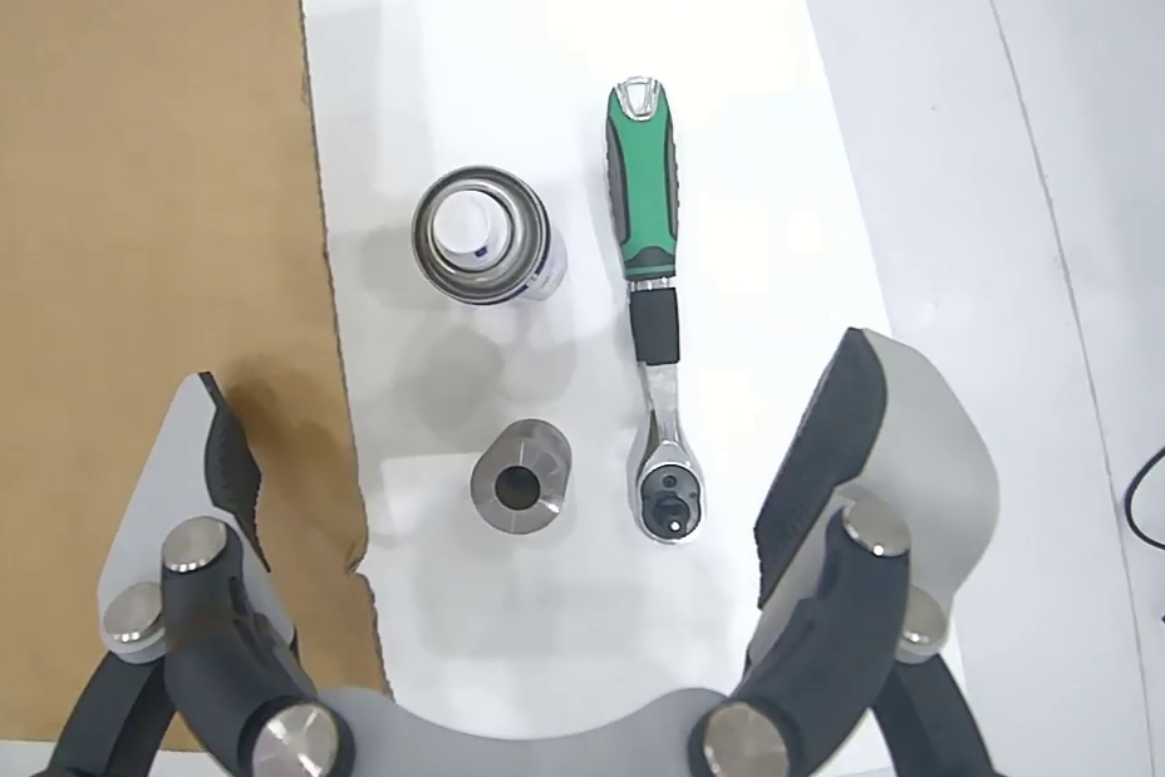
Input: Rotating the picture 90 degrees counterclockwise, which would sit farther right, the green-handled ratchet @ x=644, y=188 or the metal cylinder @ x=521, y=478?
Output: the metal cylinder
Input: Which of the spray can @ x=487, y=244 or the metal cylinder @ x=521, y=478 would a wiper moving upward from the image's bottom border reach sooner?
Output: the metal cylinder
